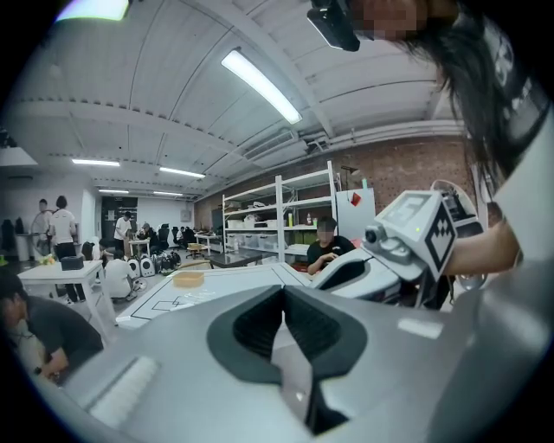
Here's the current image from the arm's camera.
From the camera's viewpoint, is the white table at pixel (216, 293) closer in than the spot at pixel (234, 135)? (Y/N)
Y
What's the camera's distance to the spot at pixel (249, 258), in feet?
5.7 ft
How much more remote from the camera is the spot at pixel (321, 146) than the spot at pixel (355, 144), in feet?
1.1 ft
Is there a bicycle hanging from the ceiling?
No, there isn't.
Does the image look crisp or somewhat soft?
Somewhat soft
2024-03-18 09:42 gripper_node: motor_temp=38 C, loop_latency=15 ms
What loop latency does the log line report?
15 ms
From where the camera stands, is the spot at pixel (285, 120) or the spot at pixel (196, 185) closer?
The spot at pixel (285, 120)
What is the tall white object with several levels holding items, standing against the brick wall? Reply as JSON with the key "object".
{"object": "shelving unit"}
